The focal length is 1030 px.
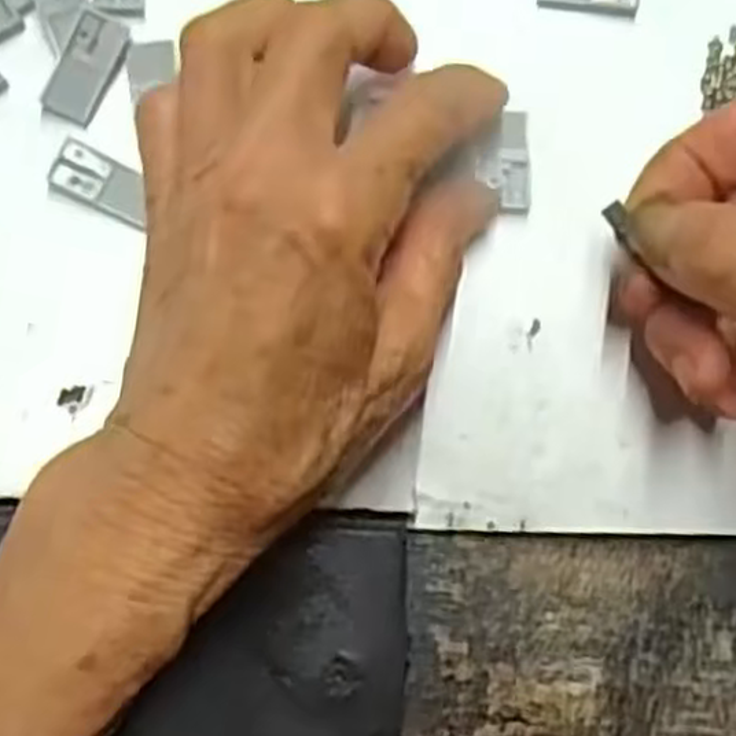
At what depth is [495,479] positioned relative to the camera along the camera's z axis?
0.26m

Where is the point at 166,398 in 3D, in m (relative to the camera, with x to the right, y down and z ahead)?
(-0.040, 0.006, 0.210)

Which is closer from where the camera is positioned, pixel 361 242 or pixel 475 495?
pixel 361 242

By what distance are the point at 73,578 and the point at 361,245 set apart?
8.9 centimetres

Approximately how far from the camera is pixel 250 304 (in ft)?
0.67

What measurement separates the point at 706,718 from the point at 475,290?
12.5 cm

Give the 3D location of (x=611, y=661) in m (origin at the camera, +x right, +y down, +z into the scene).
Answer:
(0.062, 0.075, 0.265)

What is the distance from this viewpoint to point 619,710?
0.865 feet

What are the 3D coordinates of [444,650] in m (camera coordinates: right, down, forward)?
(0.019, 0.071, 0.262)

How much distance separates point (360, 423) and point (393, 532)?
0.157ft

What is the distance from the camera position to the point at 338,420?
21.4 cm

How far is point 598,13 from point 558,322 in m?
0.09

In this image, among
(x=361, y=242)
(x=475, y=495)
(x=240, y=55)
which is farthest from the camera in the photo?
(x=475, y=495)

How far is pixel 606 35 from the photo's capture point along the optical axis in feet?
0.90

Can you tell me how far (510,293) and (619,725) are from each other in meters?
0.11

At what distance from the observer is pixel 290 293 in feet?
0.67

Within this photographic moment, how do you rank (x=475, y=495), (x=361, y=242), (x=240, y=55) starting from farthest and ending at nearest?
(x=475, y=495) > (x=240, y=55) > (x=361, y=242)

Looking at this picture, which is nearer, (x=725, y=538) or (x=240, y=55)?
(x=240, y=55)

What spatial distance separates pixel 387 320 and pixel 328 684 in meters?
0.09

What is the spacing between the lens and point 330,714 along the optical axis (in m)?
0.25

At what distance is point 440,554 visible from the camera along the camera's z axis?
0.868ft

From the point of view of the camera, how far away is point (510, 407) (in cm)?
26.2
